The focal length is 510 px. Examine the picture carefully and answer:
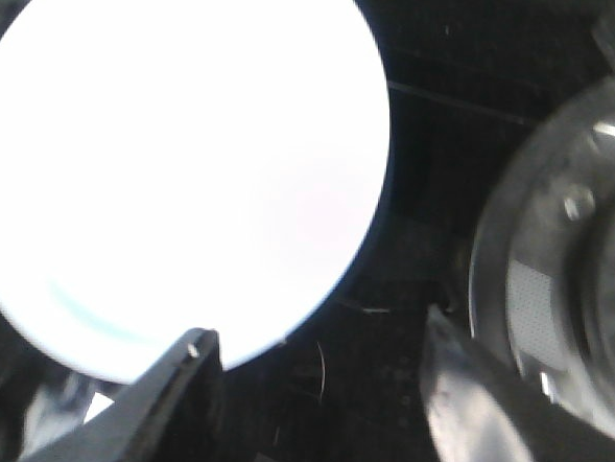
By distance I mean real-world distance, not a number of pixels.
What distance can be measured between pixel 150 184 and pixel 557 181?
16.9cm

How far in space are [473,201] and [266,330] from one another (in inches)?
3.74

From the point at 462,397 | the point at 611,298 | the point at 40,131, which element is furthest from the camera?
the point at 40,131

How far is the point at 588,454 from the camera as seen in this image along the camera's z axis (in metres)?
0.066

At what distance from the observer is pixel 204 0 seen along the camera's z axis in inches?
9.42

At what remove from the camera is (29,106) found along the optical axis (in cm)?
24.5

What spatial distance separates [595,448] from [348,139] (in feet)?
0.506

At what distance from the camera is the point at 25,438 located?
0.754 feet

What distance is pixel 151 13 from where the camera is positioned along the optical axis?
9.62 inches

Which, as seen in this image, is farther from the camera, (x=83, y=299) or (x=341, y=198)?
(x=83, y=299)

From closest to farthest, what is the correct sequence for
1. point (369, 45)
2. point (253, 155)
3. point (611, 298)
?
1. point (611, 298)
2. point (369, 45)
3. point (253, 155)

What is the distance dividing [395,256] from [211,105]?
0.108m

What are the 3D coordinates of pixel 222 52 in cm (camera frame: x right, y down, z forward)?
(-3.9, -8.2, 23.7)

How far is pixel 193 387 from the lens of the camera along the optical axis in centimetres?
9.3

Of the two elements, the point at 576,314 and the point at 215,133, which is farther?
the point at 215,133

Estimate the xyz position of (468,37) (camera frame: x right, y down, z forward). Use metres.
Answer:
(0.067, -0.081, 0.214)

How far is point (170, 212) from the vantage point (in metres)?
0.231

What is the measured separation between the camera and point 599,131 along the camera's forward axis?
0.184 m

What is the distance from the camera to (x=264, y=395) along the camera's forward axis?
20.9 cm

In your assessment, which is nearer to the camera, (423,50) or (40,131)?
(423,50)

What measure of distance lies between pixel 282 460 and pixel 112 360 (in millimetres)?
79

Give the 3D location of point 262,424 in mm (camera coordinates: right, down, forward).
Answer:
(-18, 77, 208)

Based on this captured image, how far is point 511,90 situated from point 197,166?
0.446 ft
